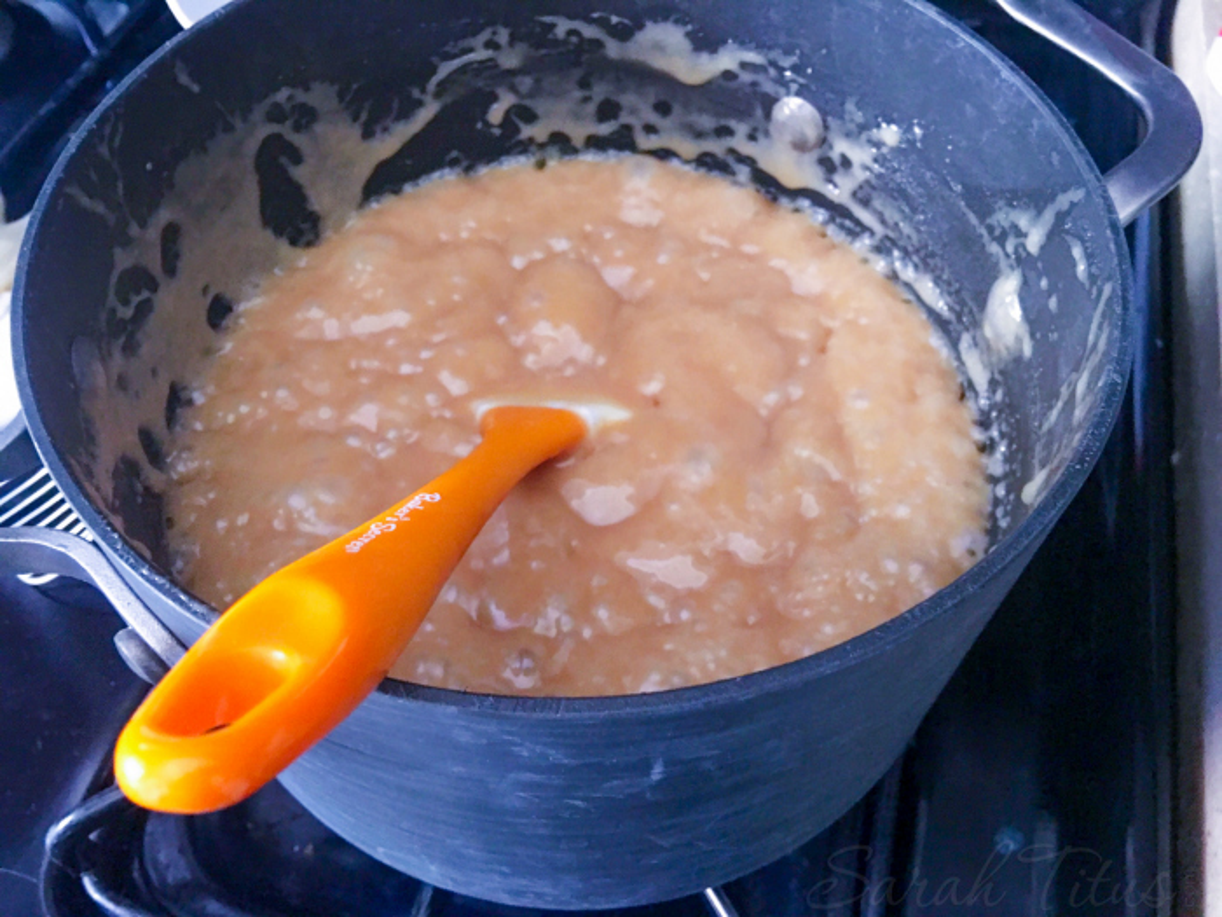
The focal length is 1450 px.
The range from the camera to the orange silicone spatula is thirty-two centimetres.
